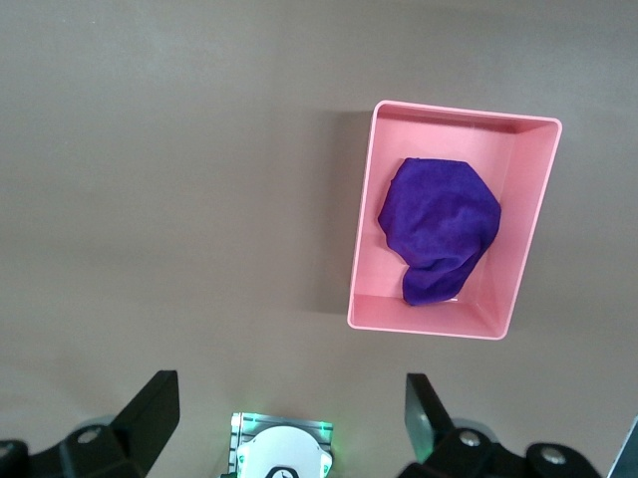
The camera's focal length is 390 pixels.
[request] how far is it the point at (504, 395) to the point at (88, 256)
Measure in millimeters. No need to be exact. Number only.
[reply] 790
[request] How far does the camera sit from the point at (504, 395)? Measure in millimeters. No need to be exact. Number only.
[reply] 723
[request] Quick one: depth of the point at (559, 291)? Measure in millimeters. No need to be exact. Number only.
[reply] 659
